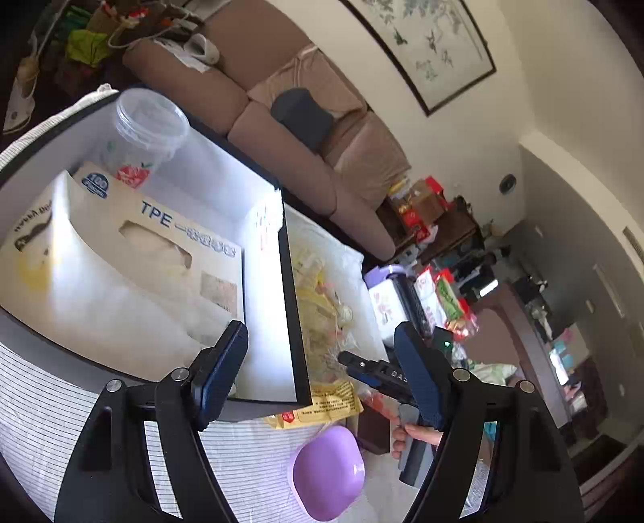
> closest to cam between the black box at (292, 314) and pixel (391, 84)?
The black box at (292, 314).
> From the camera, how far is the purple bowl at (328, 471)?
9.8 inches.
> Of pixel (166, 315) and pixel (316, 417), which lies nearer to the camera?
Pixel (166, 315).
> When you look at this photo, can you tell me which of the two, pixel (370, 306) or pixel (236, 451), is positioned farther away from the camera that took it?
Pixel (370, 306).
